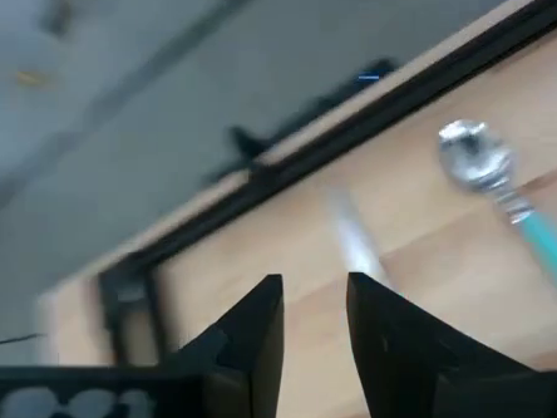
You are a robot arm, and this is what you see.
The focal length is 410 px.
the spoon at pixel (477, 162) lateral displacement: Right: 5.3 inches.
the black frame rail left/right of gripper: Right.
